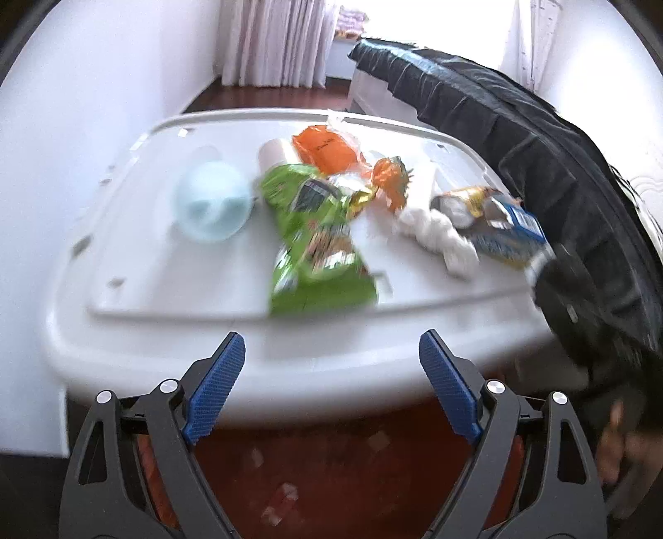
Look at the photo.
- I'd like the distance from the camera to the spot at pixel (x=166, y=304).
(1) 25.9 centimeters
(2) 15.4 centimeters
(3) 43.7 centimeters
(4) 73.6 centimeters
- 2
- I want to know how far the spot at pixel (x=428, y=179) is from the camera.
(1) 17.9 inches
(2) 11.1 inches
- 2
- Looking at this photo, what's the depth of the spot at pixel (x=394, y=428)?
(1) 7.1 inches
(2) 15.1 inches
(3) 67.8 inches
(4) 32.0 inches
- 2
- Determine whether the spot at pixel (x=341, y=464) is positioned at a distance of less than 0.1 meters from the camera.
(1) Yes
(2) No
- 2
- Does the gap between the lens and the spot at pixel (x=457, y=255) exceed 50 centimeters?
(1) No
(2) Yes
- 1
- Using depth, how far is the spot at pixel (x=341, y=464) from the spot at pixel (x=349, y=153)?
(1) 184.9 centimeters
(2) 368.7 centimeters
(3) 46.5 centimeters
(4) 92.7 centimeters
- 3
